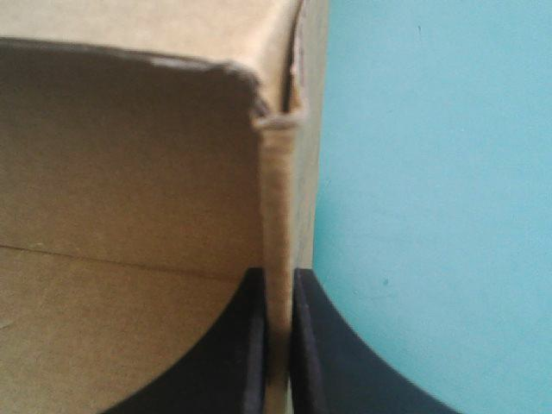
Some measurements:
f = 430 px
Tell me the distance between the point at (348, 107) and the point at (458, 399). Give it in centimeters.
17.8 cm
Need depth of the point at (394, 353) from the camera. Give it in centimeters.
23.3 cm
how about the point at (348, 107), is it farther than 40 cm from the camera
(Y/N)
N
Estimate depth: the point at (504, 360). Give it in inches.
8.9 in
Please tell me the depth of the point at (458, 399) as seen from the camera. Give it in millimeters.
223 mm
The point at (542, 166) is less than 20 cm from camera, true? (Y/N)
N
